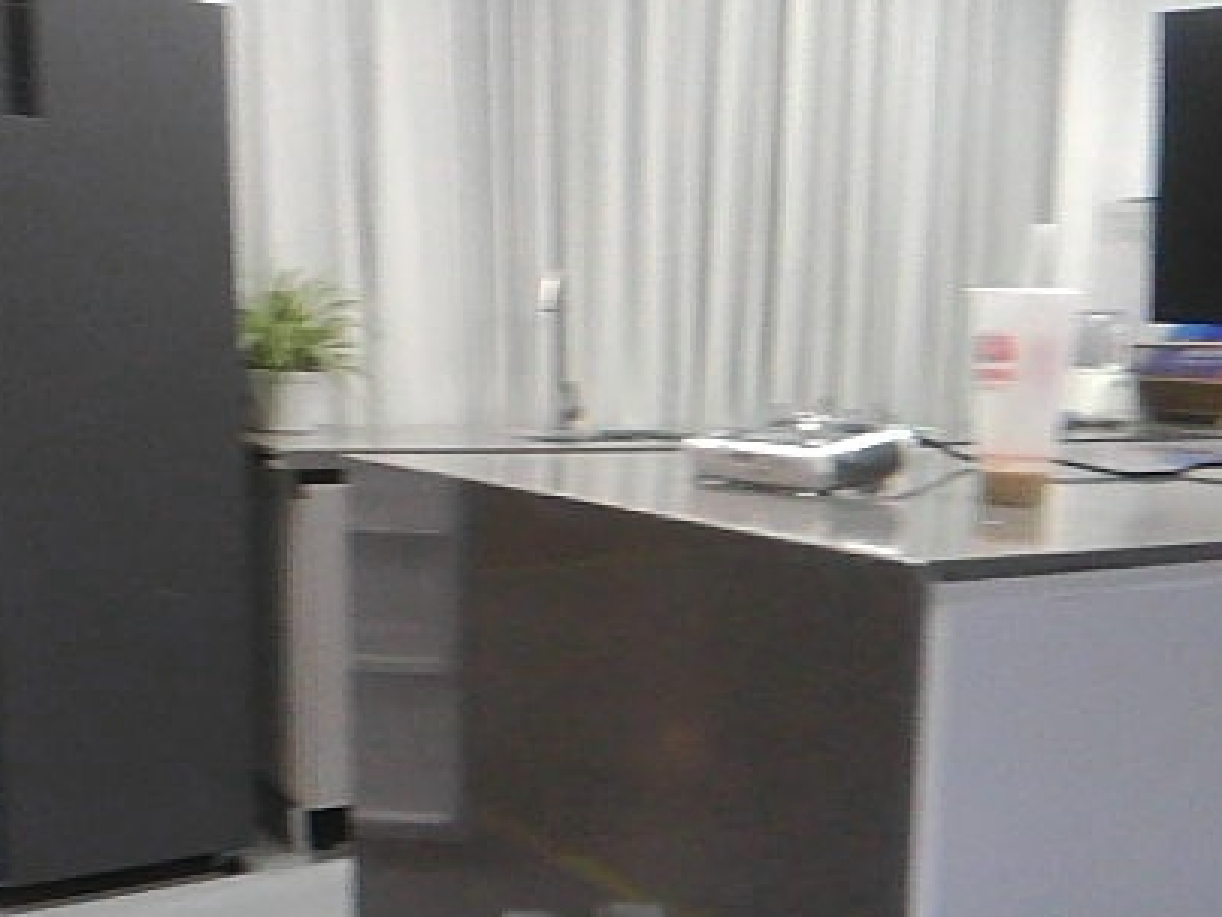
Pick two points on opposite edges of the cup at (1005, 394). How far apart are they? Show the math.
Real span ~ 7.2 cm
Edge pixels: (972, 394), (1063, 394)
Apparent span = 1063 - 972 = 91 px
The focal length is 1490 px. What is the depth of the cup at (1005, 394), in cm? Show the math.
Depth = focal length * real span / apparent span = 1490 * 7.2 / 91 = 117.9 cm
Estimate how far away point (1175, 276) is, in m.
1.784
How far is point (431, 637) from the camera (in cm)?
138.5
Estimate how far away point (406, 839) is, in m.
1.478
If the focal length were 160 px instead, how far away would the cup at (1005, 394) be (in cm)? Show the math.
Depth = focal length * real span / apparent span = 160 * 7.2 / 91 = 12.7 cm
